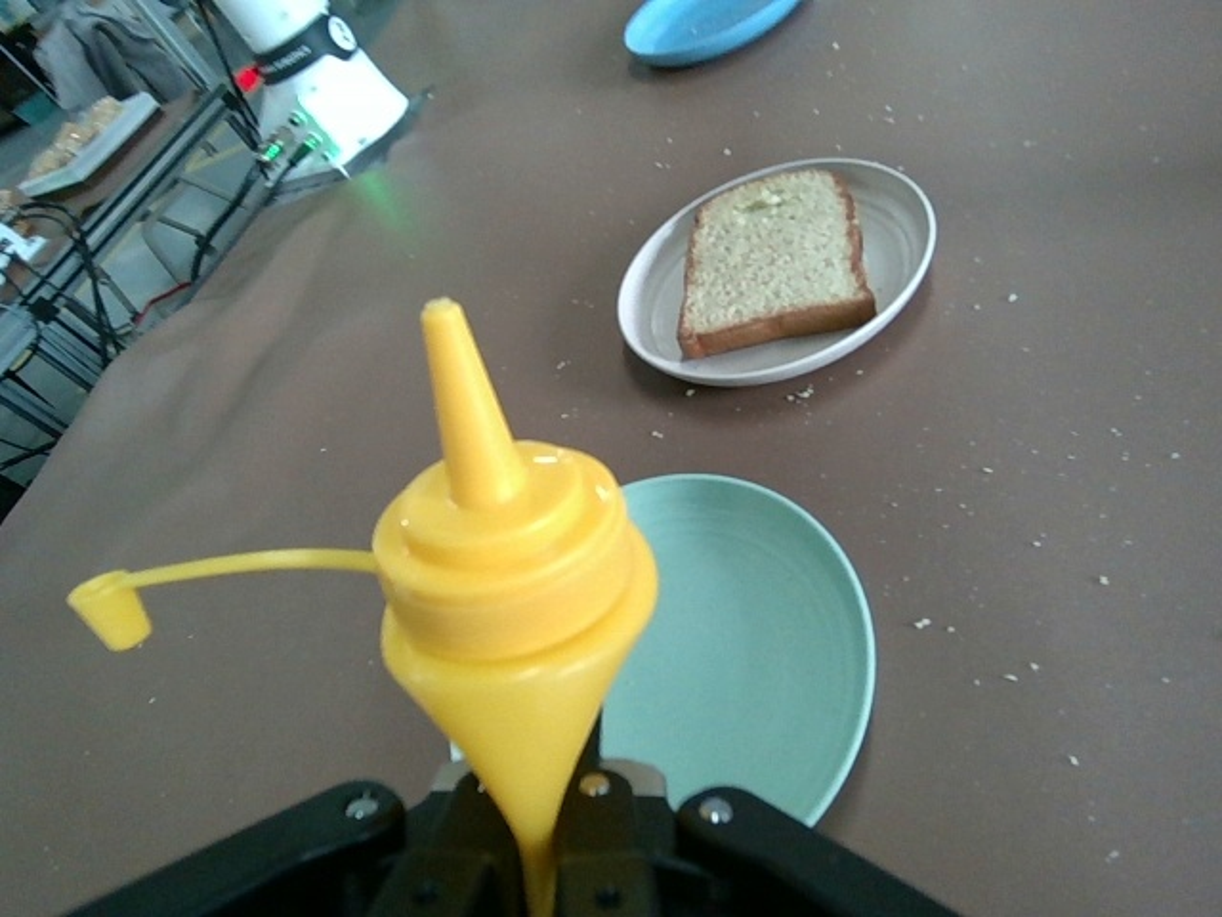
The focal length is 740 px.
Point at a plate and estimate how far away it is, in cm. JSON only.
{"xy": [898, 218], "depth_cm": 45.4}
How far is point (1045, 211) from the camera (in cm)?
42.5
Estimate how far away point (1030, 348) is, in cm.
37.4
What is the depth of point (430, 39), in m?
1.193
